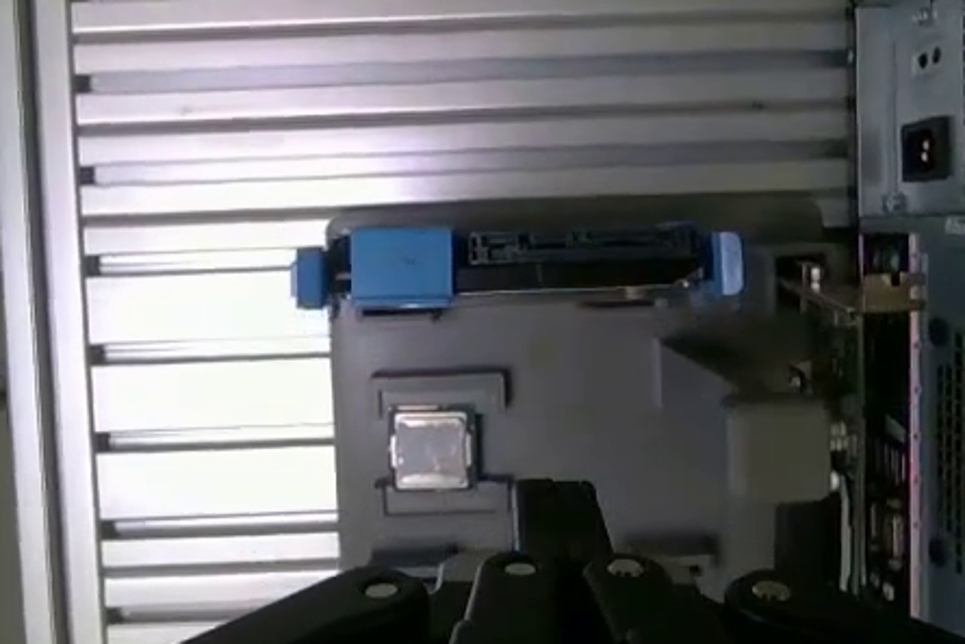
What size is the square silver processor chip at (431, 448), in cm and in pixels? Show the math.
Actual size ≈ 3.5 cm
Edges: (431, 408), (431, 491)
Apparent size = 491 - 408 = 83 px
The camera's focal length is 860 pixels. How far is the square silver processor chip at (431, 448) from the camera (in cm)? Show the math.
Distance from the camera = focal length · actual size / apparent size = 860 · 3.5 / 83 = 36.3 cm
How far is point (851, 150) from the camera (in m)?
0.378
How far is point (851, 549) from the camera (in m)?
0.304
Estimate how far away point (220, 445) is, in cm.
38.0
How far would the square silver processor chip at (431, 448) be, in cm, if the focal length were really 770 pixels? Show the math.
Distance from the camera = focal length · actual size / apparent size = 770 · 3.5 / 83 = 32.5 cm
